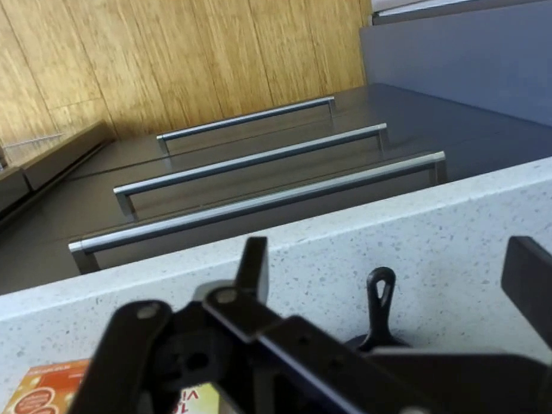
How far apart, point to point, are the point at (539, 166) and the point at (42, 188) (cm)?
about 69.3 centimeters
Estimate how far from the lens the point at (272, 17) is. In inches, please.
about 42.9 inches
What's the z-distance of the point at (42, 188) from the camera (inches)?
about 28.3 inches
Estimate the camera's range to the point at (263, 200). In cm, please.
about 38.1 centimeters
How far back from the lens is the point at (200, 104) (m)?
about 1.143 meters
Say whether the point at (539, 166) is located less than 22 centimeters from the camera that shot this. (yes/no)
no
